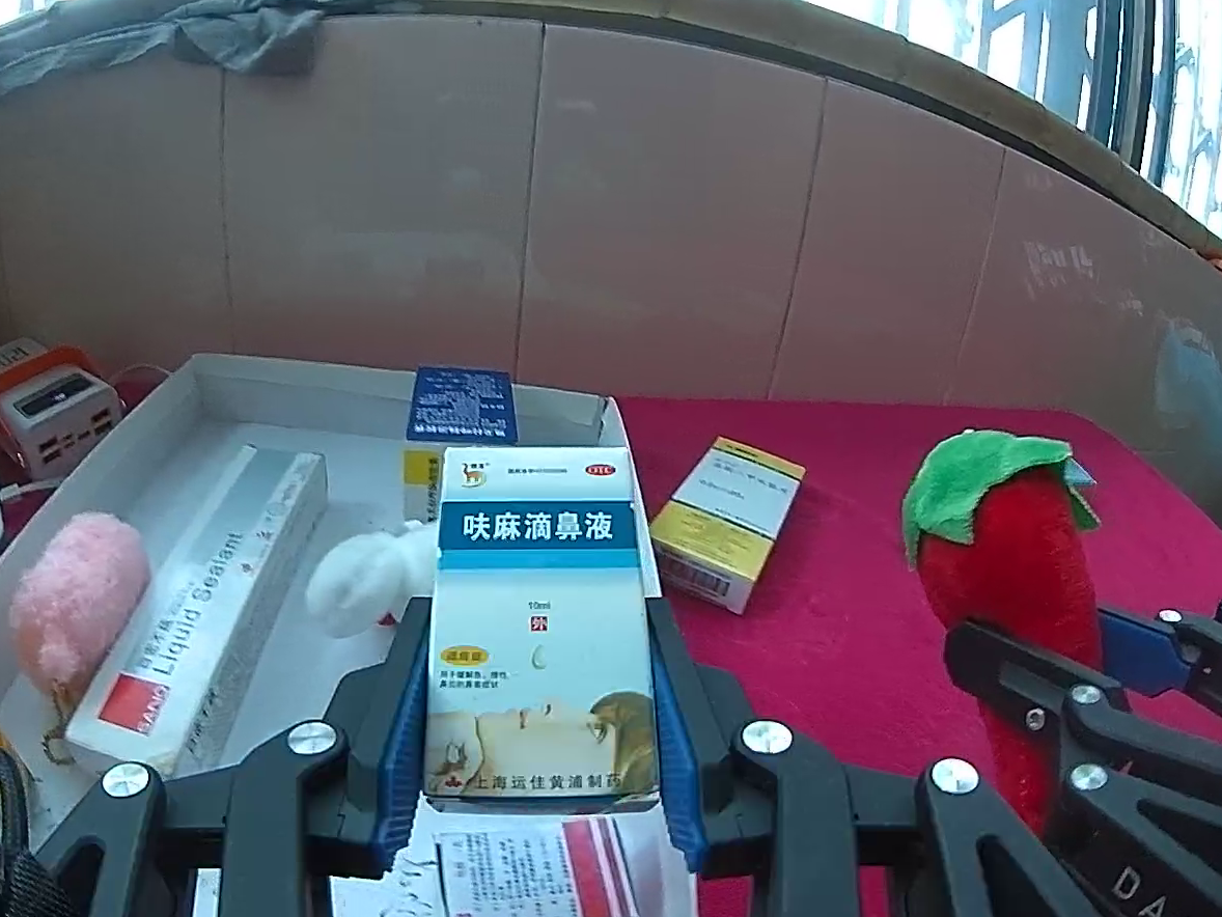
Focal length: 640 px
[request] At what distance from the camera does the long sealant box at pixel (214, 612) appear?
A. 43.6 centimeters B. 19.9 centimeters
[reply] B. 19.9 centimeters
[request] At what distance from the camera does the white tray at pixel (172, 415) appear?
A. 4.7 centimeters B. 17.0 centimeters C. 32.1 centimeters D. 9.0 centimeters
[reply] C. 32.1 centimeters
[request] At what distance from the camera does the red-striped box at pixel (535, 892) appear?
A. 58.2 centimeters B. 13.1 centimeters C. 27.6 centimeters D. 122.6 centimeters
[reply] B. 13.1 centimeters
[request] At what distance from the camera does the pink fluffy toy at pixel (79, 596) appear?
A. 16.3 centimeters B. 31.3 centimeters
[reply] A. 16.3 centimeters
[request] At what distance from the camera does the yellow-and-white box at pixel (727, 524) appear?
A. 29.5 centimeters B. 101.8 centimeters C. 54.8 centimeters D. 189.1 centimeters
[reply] A. 29.5 centimeters
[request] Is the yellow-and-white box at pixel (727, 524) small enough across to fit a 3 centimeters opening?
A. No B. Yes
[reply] A. No
